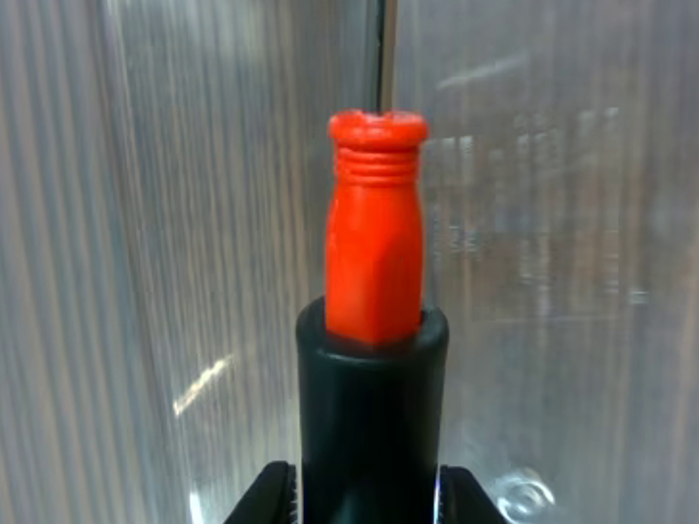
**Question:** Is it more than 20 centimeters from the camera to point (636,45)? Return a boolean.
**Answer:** false

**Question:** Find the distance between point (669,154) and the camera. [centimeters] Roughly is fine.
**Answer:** 11 centimeters

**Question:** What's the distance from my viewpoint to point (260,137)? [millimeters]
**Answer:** 126 millimeters

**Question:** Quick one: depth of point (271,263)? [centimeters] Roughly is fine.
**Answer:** 13 centimeters

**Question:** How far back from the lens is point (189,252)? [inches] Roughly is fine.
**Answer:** 5 inches

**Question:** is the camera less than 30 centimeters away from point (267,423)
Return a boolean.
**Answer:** true

